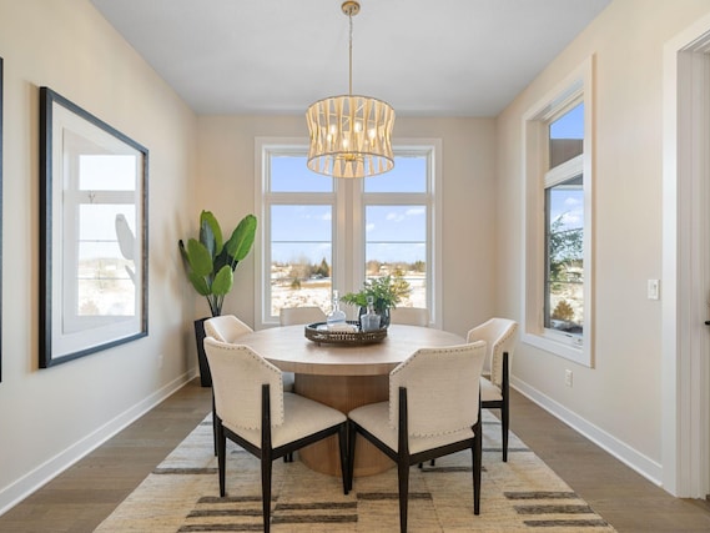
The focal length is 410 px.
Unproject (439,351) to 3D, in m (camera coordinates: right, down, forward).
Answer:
(0.34, 0.34, 1.64)

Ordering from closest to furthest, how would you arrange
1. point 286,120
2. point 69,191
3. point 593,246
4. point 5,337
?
point 5,337, point 69,191, point 593,246, point 286,120

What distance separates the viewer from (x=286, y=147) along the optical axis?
14.8 ft

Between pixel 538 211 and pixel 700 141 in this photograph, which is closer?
pixel 700 141

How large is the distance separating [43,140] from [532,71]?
139 inches

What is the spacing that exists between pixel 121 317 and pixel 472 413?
243 centimetres

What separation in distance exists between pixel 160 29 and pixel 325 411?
2767 millimetres

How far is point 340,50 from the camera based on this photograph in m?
3.13

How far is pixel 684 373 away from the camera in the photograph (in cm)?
205

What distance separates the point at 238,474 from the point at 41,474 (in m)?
1.00

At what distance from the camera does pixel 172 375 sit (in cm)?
381

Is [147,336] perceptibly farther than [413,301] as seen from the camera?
No

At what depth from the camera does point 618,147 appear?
101 inches

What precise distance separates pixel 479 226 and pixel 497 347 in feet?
7.86

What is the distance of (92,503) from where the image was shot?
1997 mm

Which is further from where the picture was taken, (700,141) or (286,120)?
(286,120)

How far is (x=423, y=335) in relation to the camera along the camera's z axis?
2604 millimetres

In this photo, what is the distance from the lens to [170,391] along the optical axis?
372 cm

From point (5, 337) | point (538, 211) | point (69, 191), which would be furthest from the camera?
point (538, 211)

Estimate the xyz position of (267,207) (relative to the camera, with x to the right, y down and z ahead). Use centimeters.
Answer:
(-96, -65, 456)

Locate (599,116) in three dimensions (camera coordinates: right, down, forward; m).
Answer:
(1.62, -0.99, 2.75)

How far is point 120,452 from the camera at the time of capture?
2.54 metres

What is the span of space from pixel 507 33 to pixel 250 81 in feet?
6.95
